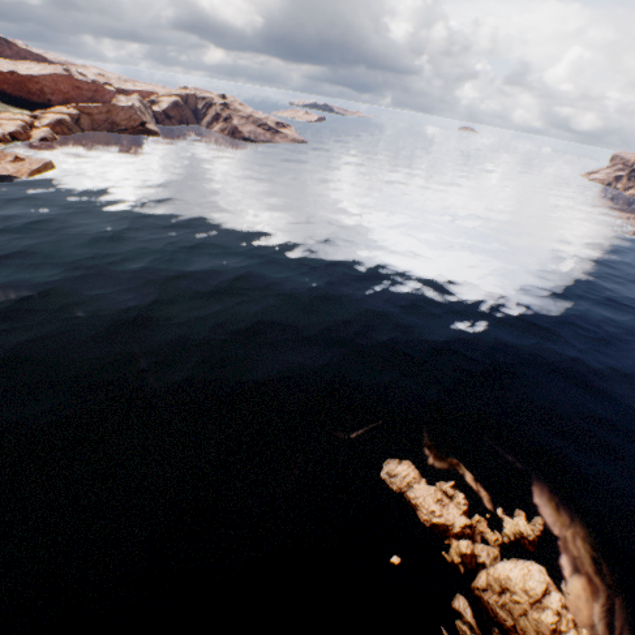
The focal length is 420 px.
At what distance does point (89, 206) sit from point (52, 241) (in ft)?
45.2

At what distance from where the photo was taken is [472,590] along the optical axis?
21975mm

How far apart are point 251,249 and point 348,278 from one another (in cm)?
1377

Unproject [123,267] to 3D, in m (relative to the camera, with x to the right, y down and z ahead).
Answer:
(-21.44, -5.53, 45.20)

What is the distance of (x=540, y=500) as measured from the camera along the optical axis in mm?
27817

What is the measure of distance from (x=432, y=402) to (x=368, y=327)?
433 inches

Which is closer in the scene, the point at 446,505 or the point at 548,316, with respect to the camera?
the point at 446,505

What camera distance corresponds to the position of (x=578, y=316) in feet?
175

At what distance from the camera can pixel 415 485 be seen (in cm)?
2633

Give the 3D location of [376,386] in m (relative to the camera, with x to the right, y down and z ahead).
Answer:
(4.82, 5.63, 34.87)

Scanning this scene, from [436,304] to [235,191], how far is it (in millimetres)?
46874

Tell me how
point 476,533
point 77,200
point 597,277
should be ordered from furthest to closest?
point 597,277, point 77,200, point 476,533

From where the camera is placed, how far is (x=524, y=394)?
37.4 m

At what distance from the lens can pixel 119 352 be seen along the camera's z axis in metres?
33.1

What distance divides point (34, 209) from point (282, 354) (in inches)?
1740

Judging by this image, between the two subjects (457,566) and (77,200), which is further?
(77,200)

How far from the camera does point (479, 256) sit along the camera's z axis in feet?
221

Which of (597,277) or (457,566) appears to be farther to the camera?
(597,277)

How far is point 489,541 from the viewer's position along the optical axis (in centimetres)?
2463

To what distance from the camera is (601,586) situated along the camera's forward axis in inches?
929

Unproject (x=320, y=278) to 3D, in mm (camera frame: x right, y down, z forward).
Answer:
(303, -4872, 50922)

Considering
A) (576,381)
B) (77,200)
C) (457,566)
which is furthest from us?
(77,200)

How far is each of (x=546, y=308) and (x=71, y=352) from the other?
5323cm
